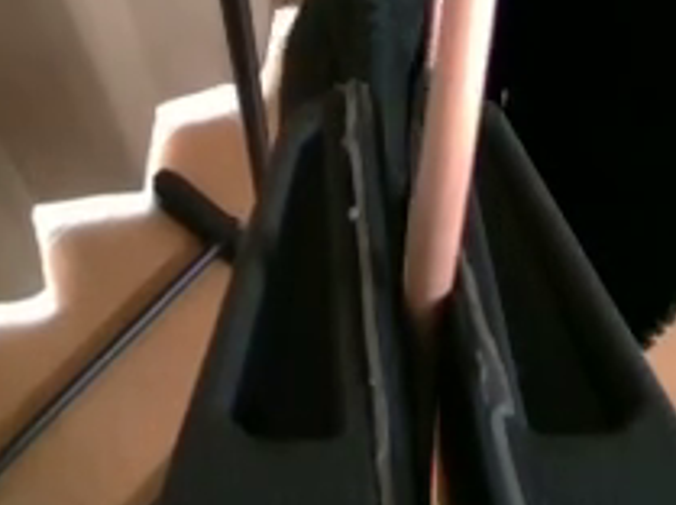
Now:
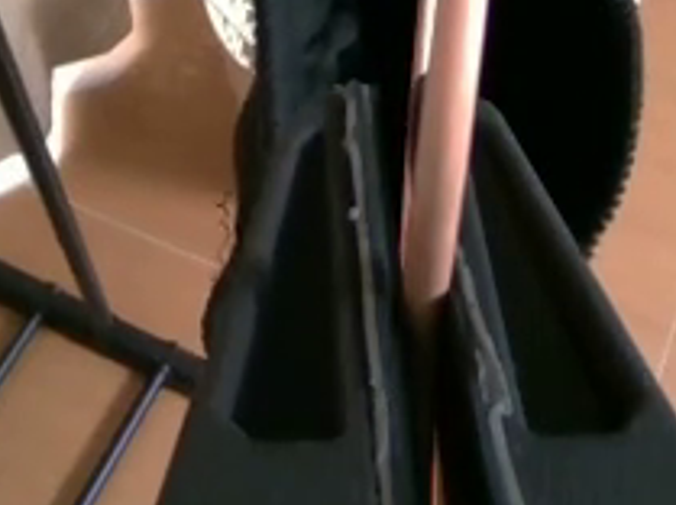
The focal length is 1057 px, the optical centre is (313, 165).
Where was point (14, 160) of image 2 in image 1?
[226, 89]
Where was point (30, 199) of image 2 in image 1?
[233, 130]
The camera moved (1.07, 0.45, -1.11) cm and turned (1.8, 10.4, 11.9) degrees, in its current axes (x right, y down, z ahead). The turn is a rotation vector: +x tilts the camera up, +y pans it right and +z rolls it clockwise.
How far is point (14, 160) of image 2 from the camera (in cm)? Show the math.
Same point in image 1: (226, 89)
Lens distortion: small
Corrected for the turn = (226, 89) rotated by (-1.8, -10.4, -11.9) degrees = (18, 161)
Shift in x = 18 - 14 = 4 px, too small to triangulate
Estimated depth ≈ 131.2 cm
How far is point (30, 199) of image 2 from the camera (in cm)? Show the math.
Same point in image 1: (233, 130)
Lens distortion: small
Corrected for the turn = (233, 130) rotated by (-1.8, -10.4, -11.9) degrees = (34, 201)
Shift in x = 34 - 30 = 4 px, too small to triangulate
Estimated depth ≈ 131.5 cm
